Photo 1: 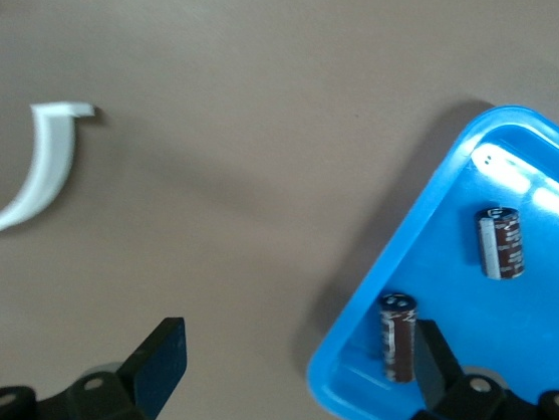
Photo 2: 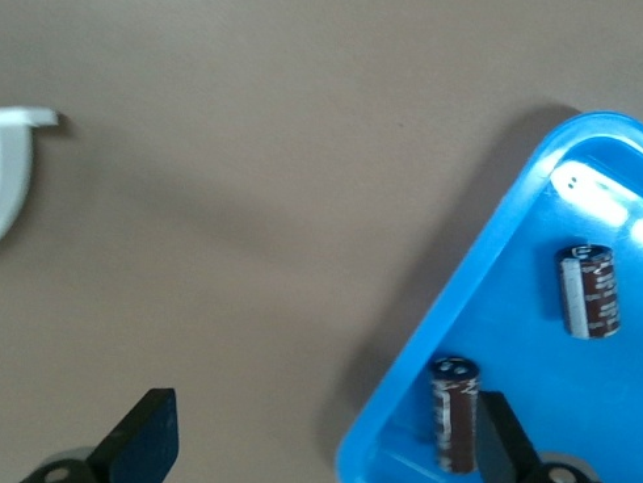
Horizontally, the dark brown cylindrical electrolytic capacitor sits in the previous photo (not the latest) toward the right.
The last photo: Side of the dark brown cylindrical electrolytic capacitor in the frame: right.
